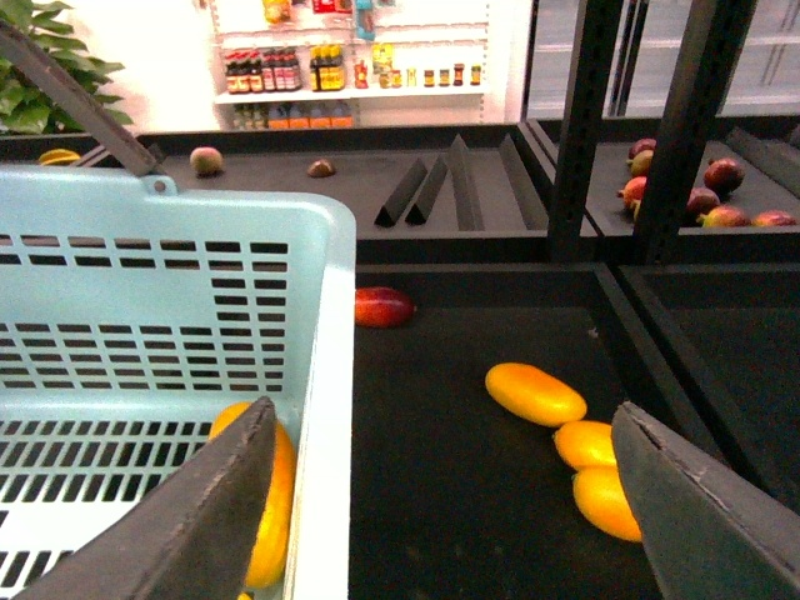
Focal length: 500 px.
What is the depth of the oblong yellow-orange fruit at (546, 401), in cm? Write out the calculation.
Real size ≈ 12.3 cm
Endpoints: (489, 372), (580, 418)
Size in the image = √((580 - 489)² + (418 - 372)²) = 102 px
Distance = focal length × real size / size in the image = 500 × 12.3 / 102 = 60.3 cm
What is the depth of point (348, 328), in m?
0.24
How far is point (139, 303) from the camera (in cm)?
35.8
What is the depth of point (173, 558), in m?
0.06
